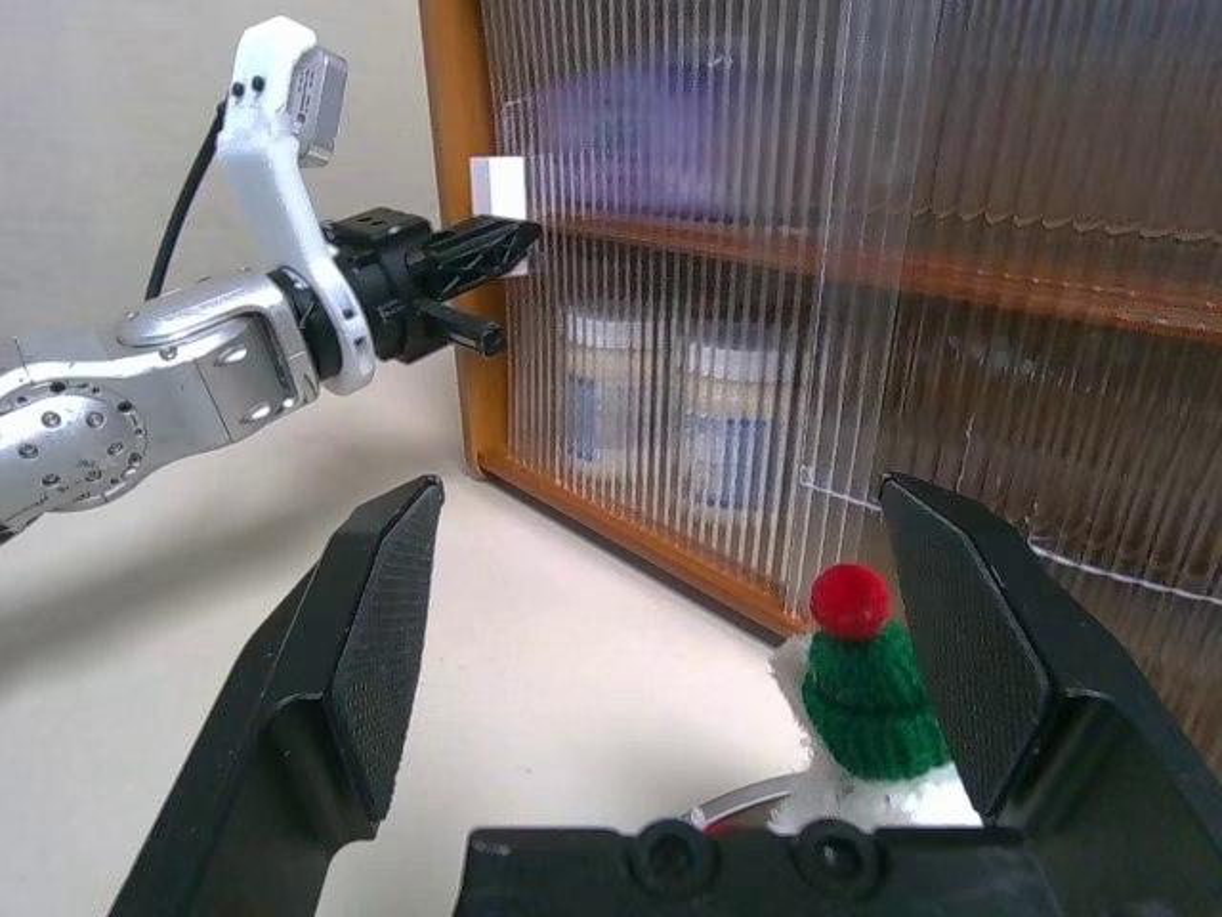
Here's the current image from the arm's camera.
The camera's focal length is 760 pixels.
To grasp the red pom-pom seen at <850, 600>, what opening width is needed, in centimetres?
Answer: 1.4 centimetres
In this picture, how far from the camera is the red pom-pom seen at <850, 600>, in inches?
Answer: 5.5 inches
